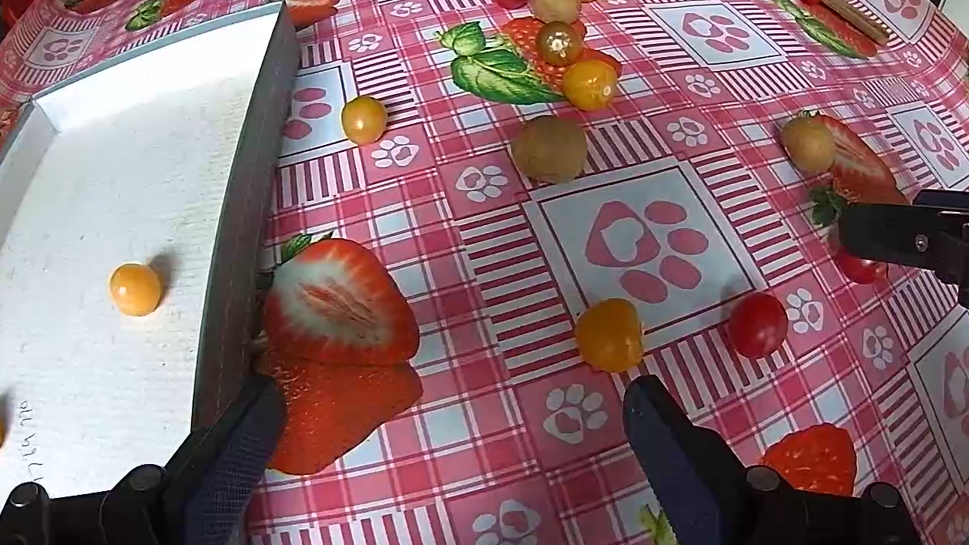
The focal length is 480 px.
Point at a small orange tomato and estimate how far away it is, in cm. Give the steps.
Position in the image: (609, 329)
Endpoints: (577, 348), (641, 326)
Size in the image = √((641 − 577)² + (348 − 326)²) = 68 px
Real size ≈ 2.0 cm
Depth = focal length × real size ÷ size in the image = 480 × 2.0 ÷ 68 = 14.1 cm
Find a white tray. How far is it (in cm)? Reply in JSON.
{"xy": [142, 159], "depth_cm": 21.1}
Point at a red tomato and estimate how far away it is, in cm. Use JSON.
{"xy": [759, 319], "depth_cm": 12.6}
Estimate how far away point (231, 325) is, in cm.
13.7
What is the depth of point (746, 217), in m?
0.166
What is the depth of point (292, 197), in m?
0.189
